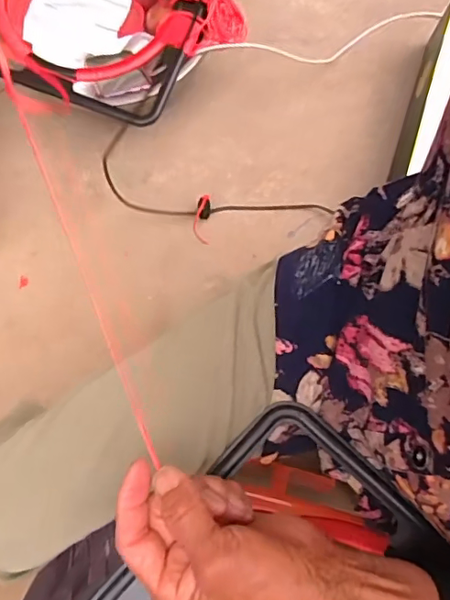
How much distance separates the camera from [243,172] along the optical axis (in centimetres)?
83.2

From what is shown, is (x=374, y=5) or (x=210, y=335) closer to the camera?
(x=210, y=335)

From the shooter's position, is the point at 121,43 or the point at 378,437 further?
the point at 121,43

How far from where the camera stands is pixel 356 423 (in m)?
0.379

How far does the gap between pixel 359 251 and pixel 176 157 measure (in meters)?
0.501

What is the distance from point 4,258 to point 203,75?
430 millimetres

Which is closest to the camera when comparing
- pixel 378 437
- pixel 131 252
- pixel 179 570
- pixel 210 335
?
pixel 179 570

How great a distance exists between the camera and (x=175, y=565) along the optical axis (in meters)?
0.280

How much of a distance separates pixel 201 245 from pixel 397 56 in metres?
0.440

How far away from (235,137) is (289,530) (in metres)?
0.673

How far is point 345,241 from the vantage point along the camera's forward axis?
0.433 m

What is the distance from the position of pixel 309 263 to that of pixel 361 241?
0.145 feet

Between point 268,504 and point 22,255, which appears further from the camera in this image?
point 22,255

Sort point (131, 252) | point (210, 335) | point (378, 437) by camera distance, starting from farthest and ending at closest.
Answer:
1. point (131, 252)
2. point (210, 335)
3. point (378, 437)

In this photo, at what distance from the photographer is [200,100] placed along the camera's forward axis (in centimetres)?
85.1

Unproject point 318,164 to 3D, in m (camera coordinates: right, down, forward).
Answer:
(0.147, -0.212, 0.824)

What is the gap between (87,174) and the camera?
0.825 m

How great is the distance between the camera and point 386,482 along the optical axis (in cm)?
38.2

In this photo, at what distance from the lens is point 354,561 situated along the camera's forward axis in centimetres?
28.6

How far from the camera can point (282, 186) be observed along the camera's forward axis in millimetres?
825

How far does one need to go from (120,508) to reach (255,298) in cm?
19.2

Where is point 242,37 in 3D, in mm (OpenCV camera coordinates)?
(24, -363, 728)

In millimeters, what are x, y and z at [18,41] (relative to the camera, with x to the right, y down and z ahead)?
(-292, -365, 743)
